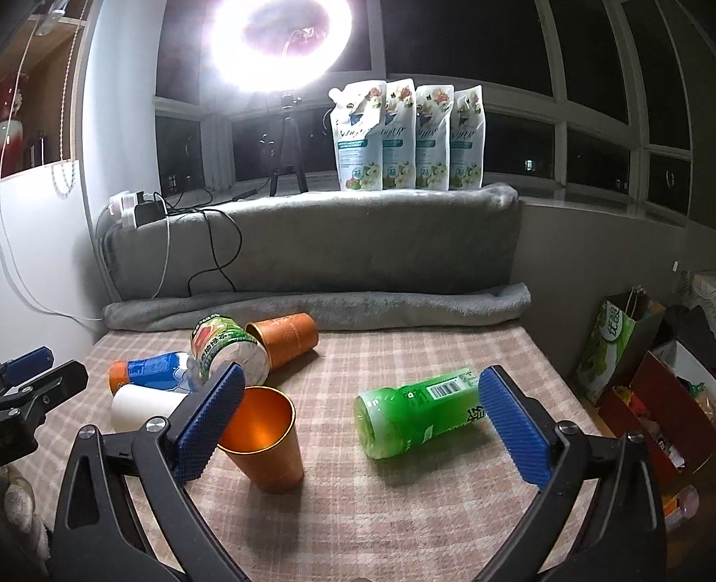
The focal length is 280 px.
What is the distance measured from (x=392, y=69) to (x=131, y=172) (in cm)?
99.3

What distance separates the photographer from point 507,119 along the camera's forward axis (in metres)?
0.944

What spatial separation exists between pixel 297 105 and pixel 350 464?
22.10 inches

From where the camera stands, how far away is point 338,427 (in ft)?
0.873

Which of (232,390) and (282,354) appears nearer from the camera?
(232,390)

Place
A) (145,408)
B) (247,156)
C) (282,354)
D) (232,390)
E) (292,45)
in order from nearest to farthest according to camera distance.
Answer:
(232,390) < (145,408) < (282,354) < (292,45) < (247,156)

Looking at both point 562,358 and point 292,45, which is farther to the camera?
point 562,358

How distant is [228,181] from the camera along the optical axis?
1056 mm

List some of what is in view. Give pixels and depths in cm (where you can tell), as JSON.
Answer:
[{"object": "orange metal cup", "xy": [266, 441]}, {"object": "green bottle", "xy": [413, 413], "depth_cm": 21.3}]

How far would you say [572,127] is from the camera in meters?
0.886

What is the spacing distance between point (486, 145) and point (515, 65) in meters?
0.459

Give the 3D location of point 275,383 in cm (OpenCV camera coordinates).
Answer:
(-10.1, 11.5, 32.7)

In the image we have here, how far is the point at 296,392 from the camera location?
315mm

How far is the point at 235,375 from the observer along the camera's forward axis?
100 mm

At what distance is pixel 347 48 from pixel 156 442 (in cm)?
125.4

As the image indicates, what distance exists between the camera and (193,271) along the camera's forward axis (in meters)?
0.439

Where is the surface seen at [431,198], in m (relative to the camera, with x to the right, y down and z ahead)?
(0.108, -0.136, 0.391)

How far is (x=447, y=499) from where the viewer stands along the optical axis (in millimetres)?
179
